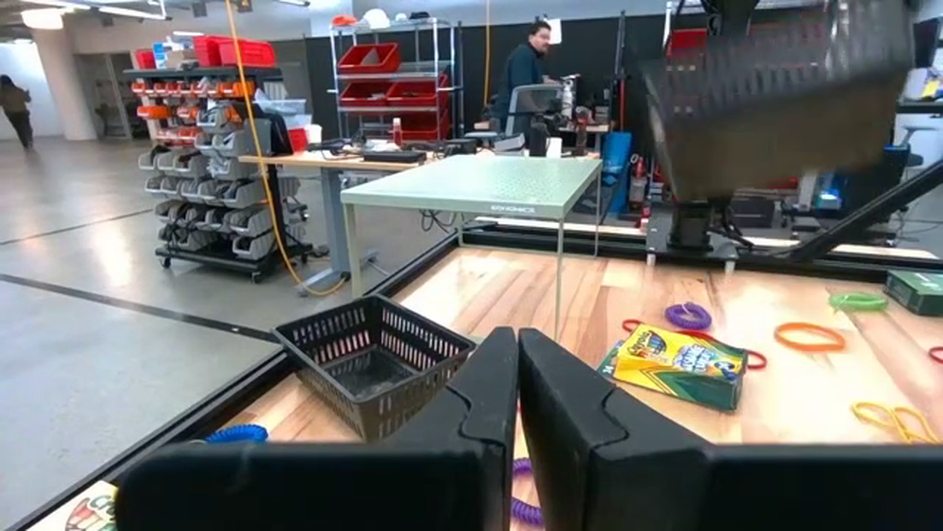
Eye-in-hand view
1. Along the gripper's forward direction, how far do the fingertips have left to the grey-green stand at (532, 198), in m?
0.345m.
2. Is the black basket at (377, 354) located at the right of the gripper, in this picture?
nope
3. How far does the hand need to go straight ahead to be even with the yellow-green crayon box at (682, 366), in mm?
Looks like 257mm.
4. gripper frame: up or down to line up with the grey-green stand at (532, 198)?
The gripper should go down.
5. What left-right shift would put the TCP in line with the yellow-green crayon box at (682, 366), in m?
From here, 0.165m to the right.
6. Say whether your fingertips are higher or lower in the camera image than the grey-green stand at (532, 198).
In the camera image, the fingertips appear lower than the grey-green stand at (532, 198).
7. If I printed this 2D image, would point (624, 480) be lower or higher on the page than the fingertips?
In the 2D image, point (624, 480) appears lower than the fingertips.
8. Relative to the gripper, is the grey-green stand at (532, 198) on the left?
nope
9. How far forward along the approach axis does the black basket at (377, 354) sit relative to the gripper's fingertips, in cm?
About 32.5cm.
